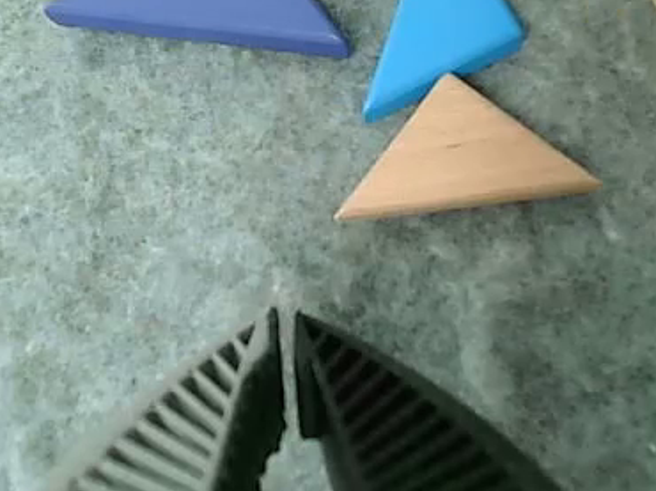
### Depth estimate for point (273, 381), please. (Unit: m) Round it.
~0.12 m.

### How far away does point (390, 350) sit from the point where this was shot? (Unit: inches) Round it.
~6 in.

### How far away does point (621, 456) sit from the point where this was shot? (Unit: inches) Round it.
~5 in.

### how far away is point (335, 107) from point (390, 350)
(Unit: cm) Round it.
~5 cm.

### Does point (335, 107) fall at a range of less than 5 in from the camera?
No.

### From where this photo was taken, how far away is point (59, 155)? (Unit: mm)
~163 mm.

